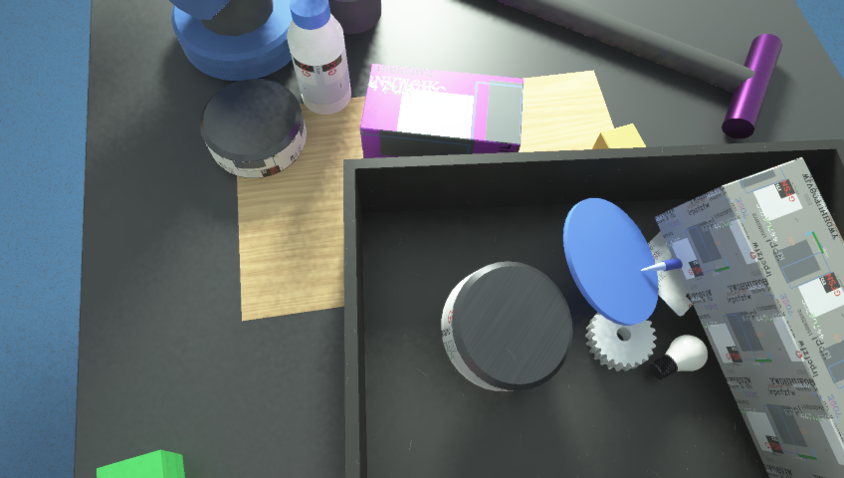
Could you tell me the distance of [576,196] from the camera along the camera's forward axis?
0.49 m

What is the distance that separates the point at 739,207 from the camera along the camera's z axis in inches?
14.28

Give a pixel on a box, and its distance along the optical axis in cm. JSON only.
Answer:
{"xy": [439, 113], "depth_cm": 45.6}

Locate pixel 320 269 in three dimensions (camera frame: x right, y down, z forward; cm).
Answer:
(-8.2, 2.5, 47.3)

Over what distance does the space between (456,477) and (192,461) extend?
0.18 m

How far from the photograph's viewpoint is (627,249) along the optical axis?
425mm

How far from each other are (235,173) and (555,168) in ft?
0.88

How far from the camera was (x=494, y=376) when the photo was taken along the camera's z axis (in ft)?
1.22

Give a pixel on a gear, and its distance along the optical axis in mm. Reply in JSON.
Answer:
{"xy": [619, 349], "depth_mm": 432}

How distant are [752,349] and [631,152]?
0.16 meters

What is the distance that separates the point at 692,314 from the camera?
46.2 centimetres

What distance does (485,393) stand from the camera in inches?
17.03

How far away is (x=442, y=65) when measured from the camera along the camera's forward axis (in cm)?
56.4

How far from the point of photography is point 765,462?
1.338 ft

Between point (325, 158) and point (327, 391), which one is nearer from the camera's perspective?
point (327, 391)

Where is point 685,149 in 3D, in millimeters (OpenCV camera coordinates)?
(198, -67, 440)

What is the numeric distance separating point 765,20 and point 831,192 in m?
0.24

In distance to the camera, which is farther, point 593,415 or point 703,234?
point 593,415
